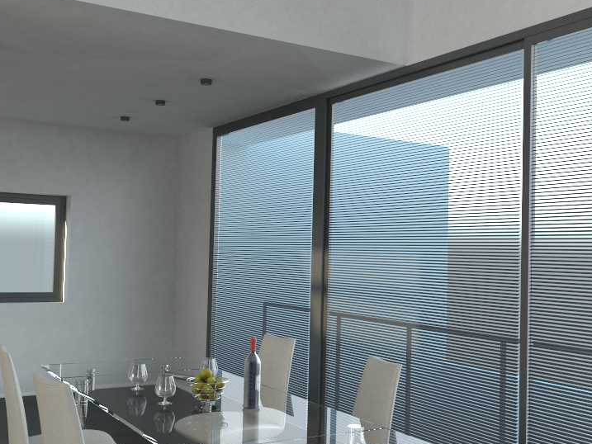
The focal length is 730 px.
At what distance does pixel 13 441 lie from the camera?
348cm

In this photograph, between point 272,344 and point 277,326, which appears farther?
point 277,326

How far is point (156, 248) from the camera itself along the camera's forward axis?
7930 millimetres

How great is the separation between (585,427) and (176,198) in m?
5.46

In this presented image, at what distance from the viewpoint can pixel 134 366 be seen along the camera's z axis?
3.79 meters

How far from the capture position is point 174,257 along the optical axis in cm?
804

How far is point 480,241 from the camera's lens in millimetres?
4166

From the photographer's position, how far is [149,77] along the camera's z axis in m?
5.25

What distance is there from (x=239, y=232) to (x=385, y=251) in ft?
7.12

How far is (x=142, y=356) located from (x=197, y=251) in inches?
52.5

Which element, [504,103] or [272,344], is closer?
[504,103]

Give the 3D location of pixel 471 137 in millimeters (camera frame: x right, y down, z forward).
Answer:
(1022, -492, 4257)

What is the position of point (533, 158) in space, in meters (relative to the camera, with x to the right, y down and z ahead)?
(1.24, -0.33, 3.82)

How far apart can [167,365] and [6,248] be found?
3.48 meters

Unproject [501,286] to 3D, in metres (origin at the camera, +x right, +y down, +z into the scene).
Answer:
(1.12, 0.35, 3.97)

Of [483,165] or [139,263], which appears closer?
[483,165]

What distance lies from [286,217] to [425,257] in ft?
5.77

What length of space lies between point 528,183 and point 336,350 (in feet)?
6.87

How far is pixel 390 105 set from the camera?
4929mm

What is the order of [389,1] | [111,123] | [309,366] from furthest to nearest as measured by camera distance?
[111,123]
[309,366]
[389,1]

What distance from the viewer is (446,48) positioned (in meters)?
4.44

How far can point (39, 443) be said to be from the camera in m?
3.71

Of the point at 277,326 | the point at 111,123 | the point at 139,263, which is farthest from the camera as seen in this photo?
the point at 139,263
